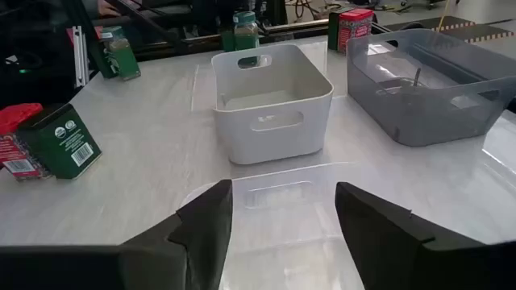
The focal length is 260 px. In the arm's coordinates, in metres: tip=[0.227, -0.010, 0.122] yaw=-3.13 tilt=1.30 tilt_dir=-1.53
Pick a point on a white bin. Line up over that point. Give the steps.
White bin: at (275, 93)
Going straight down, the gripper lands: below the image
Gap right in the image ≈ 0.007 m
Gap up in the image ≈ 0.358 m
Image right, in the arm's axes = (cos(yaw), sin(yaw)) = (cos(-3.13), sin(-3.13)) = (-1.000, -0.012)
Image up, in the arm's axes = (-sin(yaw), cos(yaw)) = (0.012, -1.000)
Move = gap right · image right + gap up · image up = 0.007 · (-1.000, -0.012) + 0.358 · (0.012, -1.000) = (-0.003, -0.358) m
New position = tip + move = (0.227, -0.010) + (-0.003, -0.358) = (0.224, -0.368) m
Distance to move = √((-0.003)² + (-0.358)²) = 0.358 m
Lined up before moving (within 0.02 m)? 0.358 ≥ 0.02, so no
